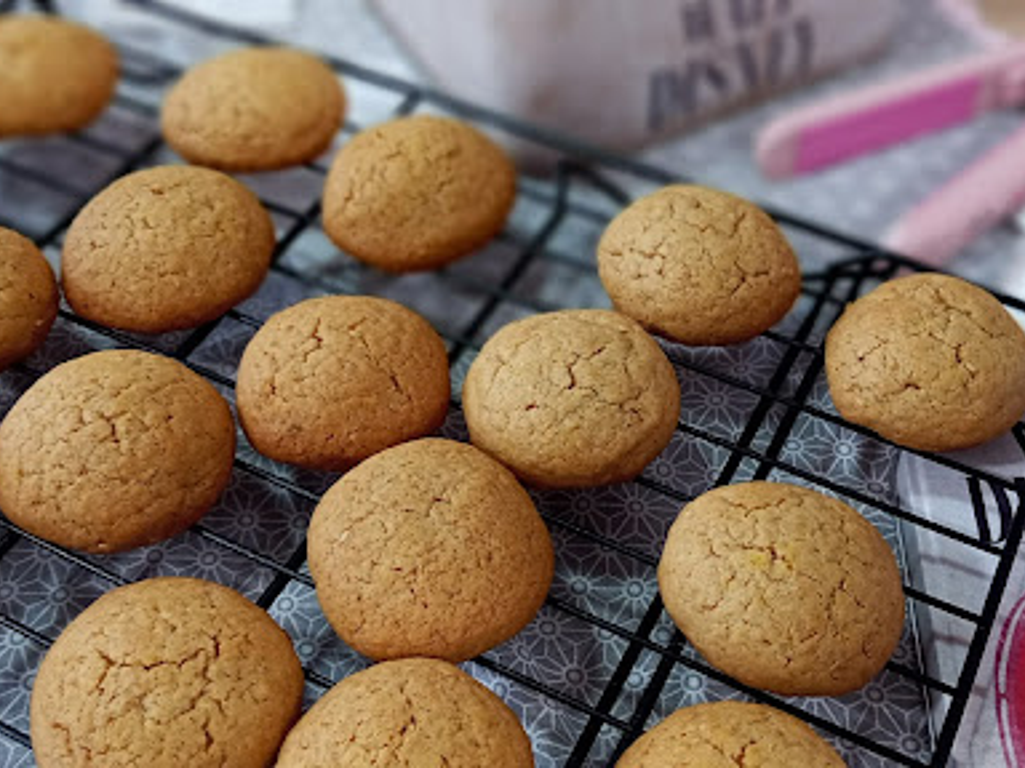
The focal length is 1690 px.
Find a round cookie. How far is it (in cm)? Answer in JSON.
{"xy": [113, 452], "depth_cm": 33.1}
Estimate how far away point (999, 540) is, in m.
0.351
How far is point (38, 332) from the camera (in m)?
0.370
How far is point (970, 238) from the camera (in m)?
0.489
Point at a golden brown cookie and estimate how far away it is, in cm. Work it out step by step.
Location: (783, 577)
Endpoints: (668, 532), (895, 644)
Span in the image = √((895 - 668)² + (644 - 532)²) = 253 px
Real span ≈ 4.7 cm
Distance = focal length · real span / span in the image = 1690 · 4.7 / 253 = 31.4 cm
